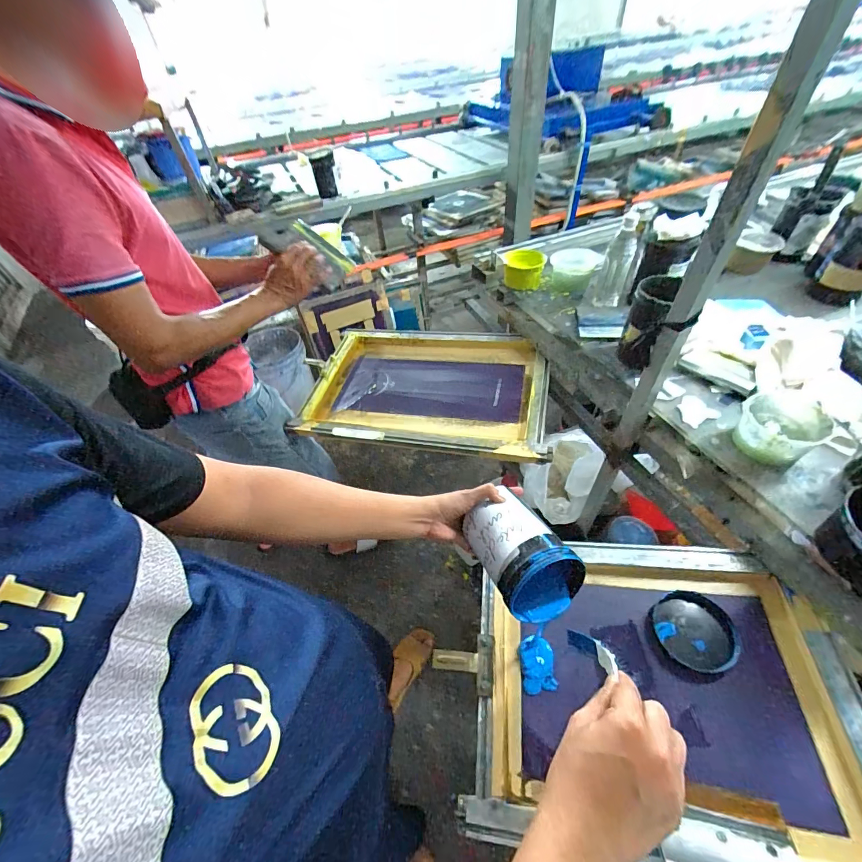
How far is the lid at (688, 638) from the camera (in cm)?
58.4
